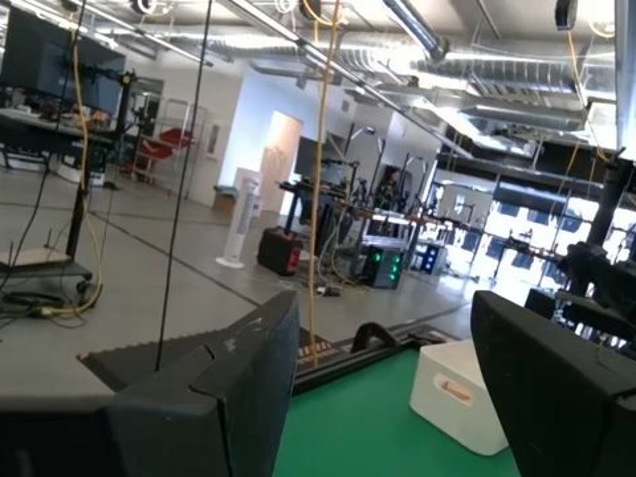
Query: How far from the camera would you say the point at (578, 77) is?
Result: Roughly 3.57 m.
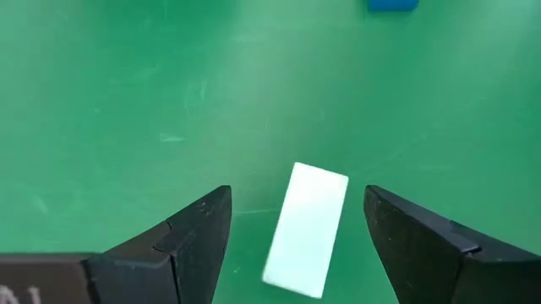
Query: How far from the camera would you say the point at (197, 211) is?
Result: Roughly 0.08 m.
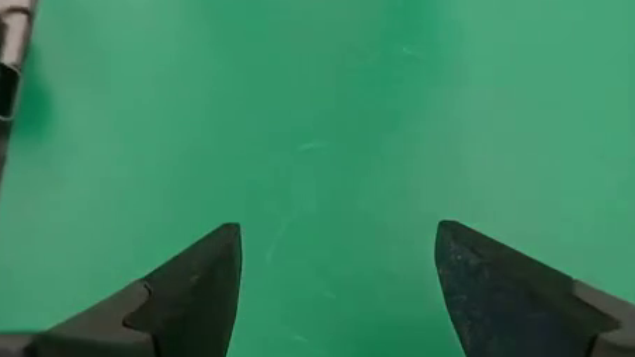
Query: How far from the camera would you say the point at (305, 122) is?
Result: Roughly 0.27 m.
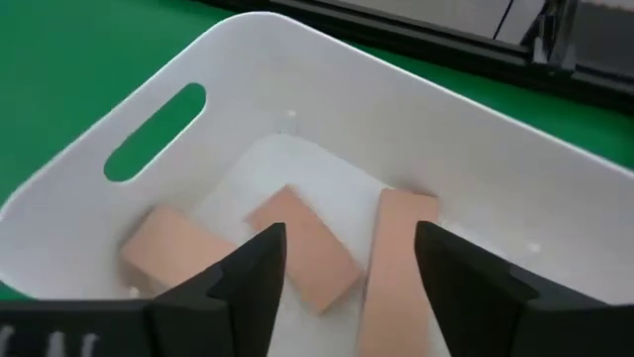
Query: How far from the camera would you say the point at (104, 245) is?
Result: Roughly 0.14 m.
